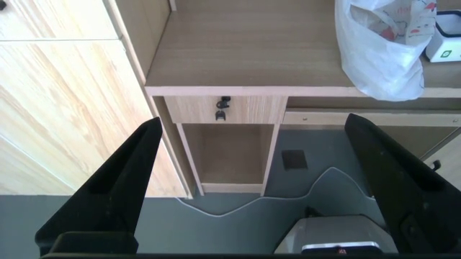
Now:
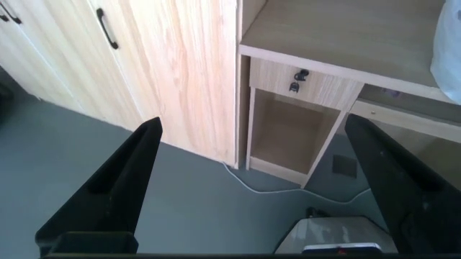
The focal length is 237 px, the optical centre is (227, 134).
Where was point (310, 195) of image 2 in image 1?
[271, 200]
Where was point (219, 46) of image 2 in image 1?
[121, 92]
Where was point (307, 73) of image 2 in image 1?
[228, 98]
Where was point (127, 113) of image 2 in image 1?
[42, 181]
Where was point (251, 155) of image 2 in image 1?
[201, 182]
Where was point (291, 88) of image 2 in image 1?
[217, 117]
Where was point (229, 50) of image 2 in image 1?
[135, 94]
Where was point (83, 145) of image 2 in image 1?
out of view
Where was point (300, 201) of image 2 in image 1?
[263, 211]
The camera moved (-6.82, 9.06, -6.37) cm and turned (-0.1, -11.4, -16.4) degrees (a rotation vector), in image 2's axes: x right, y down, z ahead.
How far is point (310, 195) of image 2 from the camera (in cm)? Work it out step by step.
In image 1: (271, 200)
Lens distortion: small
Corrected for the turn = (271, 200) rotated by (0.1, 11.4, 16.4) degrees = (300, 220)
Shift in y = 220 − 195 = 25 px
Pixels from centre = 220 − 134 = 86 px
Depth = (focal length × move down − pixels from centre × move ahead) / shift = (237 × 9.06 − 86 × (-6.37)) / 25 = (2147.22 − (-547.82)) / 25 = 2695.04 / 25 = 107.8 cm
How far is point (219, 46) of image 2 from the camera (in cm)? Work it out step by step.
In image 1: (121, 92)
Lens distortion: small
Corrected for the turn = (121, 92) rotated by (0.1, 11.4, 16.4) degrees = (188, 74)
Shift in x = 188 − 219 = -31 px
Pixels from centre = 188 − 227 = -39 px
Depth = (focal length × move right − pixels from centre × move ahead) / shift = (237 × (-6.82) − (-39) × (-6.37)) / (-31) = (-1616.34 − 248.43) / (-31) = -1864.77 / (-31) = 60.2 cm
